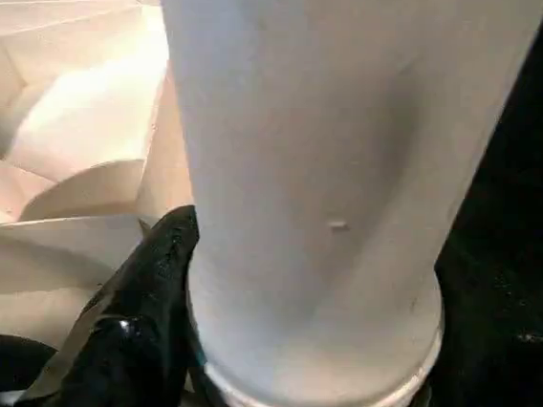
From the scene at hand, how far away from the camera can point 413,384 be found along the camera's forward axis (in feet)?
0.231

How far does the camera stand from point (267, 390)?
7.1 cm

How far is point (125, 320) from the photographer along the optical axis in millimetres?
65

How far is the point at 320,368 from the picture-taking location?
0.068 m

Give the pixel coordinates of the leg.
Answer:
(349,160)

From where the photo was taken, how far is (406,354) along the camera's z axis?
2.76 inches

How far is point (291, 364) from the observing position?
6.9 cm

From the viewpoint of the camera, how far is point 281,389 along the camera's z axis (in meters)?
0.070

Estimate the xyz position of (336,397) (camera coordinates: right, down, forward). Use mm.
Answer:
(12, 36, 68)

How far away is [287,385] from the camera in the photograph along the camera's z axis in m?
0.070
